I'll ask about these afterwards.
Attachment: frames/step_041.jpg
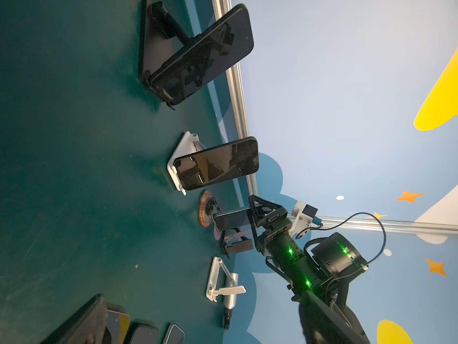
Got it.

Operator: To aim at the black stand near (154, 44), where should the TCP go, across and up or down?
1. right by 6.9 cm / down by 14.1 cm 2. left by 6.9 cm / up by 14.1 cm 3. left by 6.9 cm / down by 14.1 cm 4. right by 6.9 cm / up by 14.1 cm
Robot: 2
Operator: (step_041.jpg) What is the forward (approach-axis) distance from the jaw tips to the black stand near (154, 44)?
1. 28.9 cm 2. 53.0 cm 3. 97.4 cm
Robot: 1
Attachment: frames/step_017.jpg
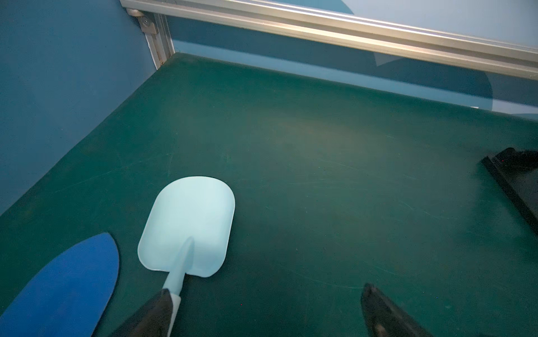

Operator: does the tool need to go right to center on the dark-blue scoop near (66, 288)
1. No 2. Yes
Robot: 1
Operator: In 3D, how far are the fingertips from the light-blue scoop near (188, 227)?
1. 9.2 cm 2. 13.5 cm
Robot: 1
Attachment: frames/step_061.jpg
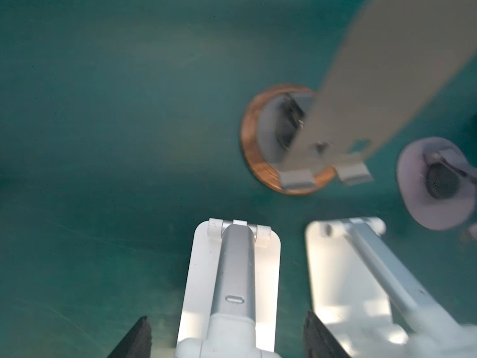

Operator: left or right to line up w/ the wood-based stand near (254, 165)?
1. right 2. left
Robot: 1
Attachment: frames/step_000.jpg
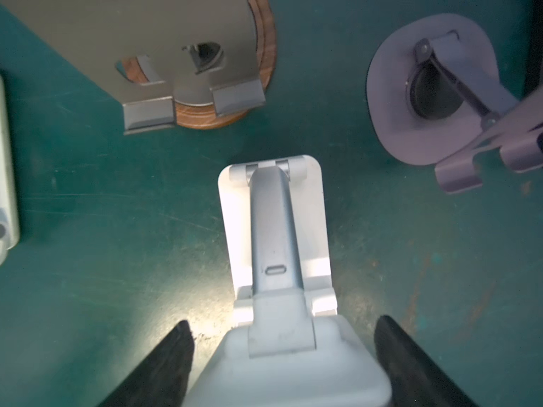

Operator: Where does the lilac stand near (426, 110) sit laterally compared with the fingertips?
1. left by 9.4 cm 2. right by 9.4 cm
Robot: 2
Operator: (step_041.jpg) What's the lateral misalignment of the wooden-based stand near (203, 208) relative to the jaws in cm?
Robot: right by 0.5 cm
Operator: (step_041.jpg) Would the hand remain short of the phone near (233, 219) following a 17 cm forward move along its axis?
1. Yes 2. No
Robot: 1
